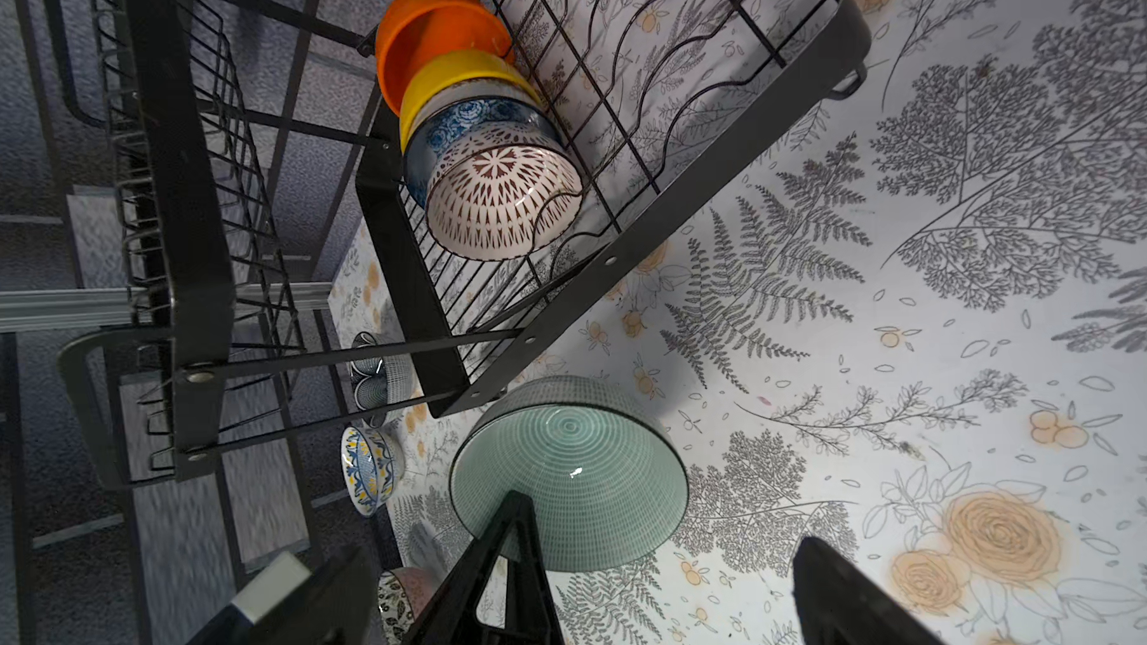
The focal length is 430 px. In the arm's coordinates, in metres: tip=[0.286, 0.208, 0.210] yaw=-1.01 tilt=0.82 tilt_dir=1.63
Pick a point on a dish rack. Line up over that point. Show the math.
Dish rack: at (212, 331)
Spot straight below the gripper: (828, 388)
Gap right in the image: about -0.157 m
Gap up in the image: about 0.037 m
Image right, in the arm's axes = (cos(yaw), sin(yaw)) = (cos(-1.01), sin(-1.01)) = (0.532, -0.847)
Image up, in the arm's axes = (-sin(yaw), cos(yaw)) = (0.847, 0.532)
Move = gap right * image right + gap up * image up = -0.157 * (0.532, -0.847) + 0.037 * (0.847, 0.532) = (-0.052, 0.153) m
Target = tip + move = (0.286, 0.208) + (-0.052, 0.153) = (0.234, 0.361) m
Length of the move = sqrt((-0.052)^2 + 0.153^2) = 0.162 m
Lined up already (within 0.02 m)? 0.162 >= 0.02, so no
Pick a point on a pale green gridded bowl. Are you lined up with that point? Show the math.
Pale green gridded bowl: at (568, 442)
Spot straight below the gripper: (828, 388)
Gap right in the image: about -0.109 m
Gap up in the image: about -0.033 m
Image right, in the arm's axes = (cos(yaw), sin(yaw)) = (cos(-1.01), sin(-1.01)) = (0.532, -0.847)
Image up, in the arm's axes = (-sin(yaw), cos(yaw)) = (0.847, 0.532)
Move = gap right * image right + gap up * image up = -0.109 * (0.532, -0.847) + (-0.033) * (0.847, 0.532) = (-0.086, 0.075) m
Target = tip + move = (0.286, 0.208) + (-0.086, 0.075) = (0.200, 0.283) m
Length of the move = sqrt((-0.086)^2 + 0.075^2) = 0.114 m
Lined up (within 0.02 m)? 0.114 >= 0.02, so no
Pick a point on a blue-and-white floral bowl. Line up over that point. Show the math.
Blue-and-white floral bowl: at (474, 112)
Spot straight below the gripper: (828, 388)
Gap right in the image: about -0.181 m
Gap up in the image: about 0.153 m
Image right, in the arm's axes = (cos(yaw), sin(yaw)) = (cos(-1.01), sin(-1.01)) = (0.532, -0.847)
Image up, in the arm's axes = (-sin(yaw), cos(yaw)) = (0.847, 0.532)
Move = gap right * image right + gap up * image up = -0.181 * (0.532, -0.847) + 0.153 * (0.847, 0.532) = (0.033, 0.235) m
Target = tip + move = (0.286, 0.208) + (0.033, 0.235) = (0.319, 0.443) m
Length of the move = sqrt(0.033^2 + 0.235^2) = 0.237 m
Lined up already (within 0.02 m)? 0.237 >= 0.02, so no
